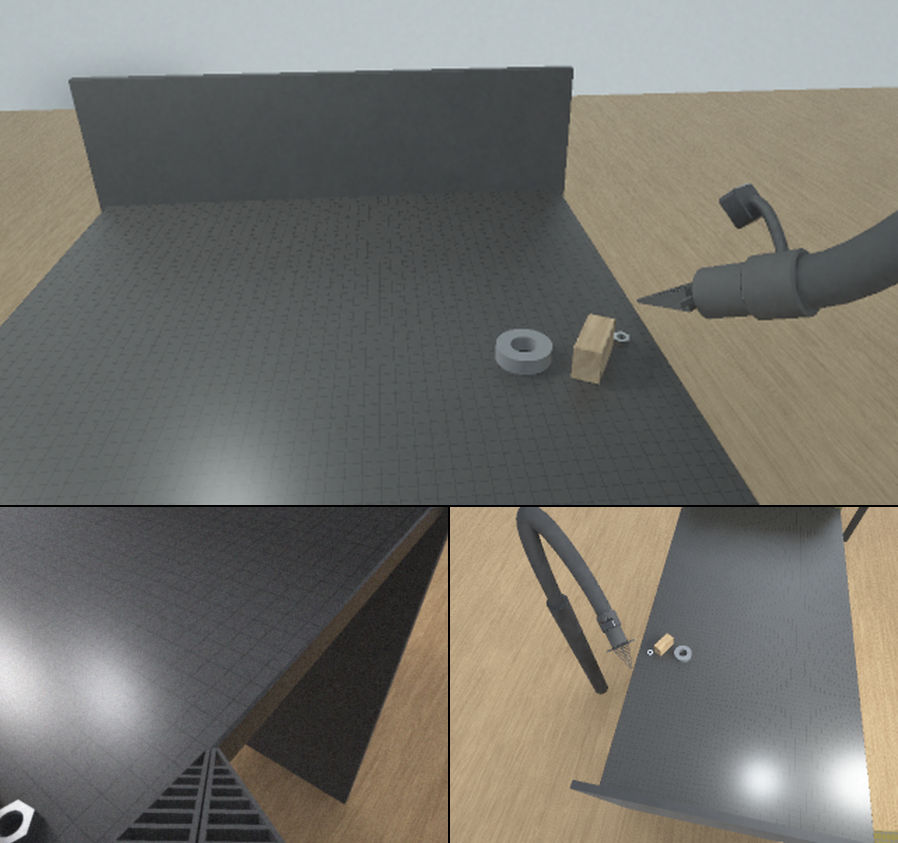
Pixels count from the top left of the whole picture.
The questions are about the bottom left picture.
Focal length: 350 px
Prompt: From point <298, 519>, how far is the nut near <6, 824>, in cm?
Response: roughly 35.3 cm

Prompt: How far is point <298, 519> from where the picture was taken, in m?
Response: roughly 0.364 m

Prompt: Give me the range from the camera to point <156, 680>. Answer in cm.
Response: roughly 22.4 cm

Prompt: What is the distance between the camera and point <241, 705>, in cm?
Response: roughly 20.2 cm

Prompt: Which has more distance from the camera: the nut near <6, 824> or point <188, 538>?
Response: point <188, 538>

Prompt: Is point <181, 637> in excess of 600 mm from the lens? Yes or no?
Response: no

